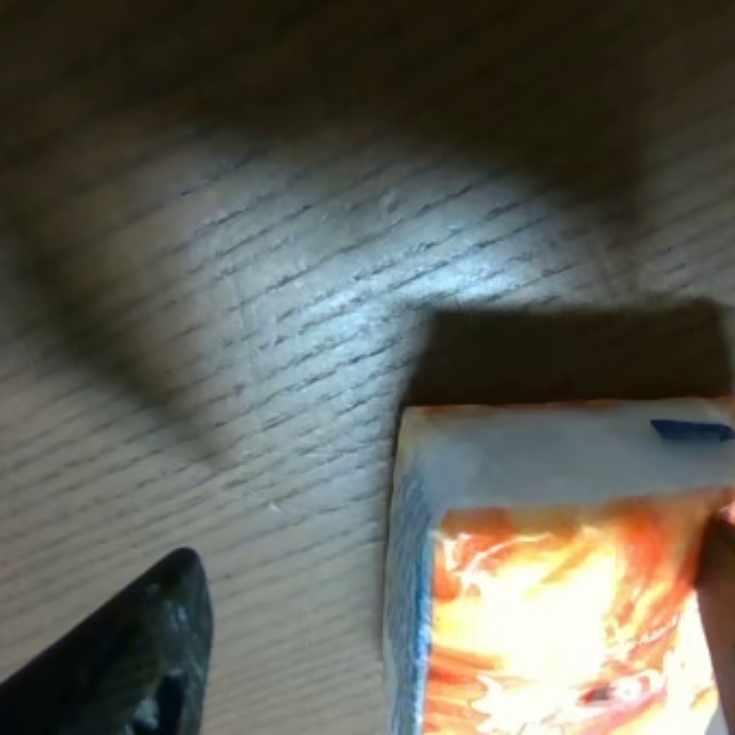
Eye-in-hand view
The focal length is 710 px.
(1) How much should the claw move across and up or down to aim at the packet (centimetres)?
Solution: right by 1.6 centimetres, up by 1.7 centimetres
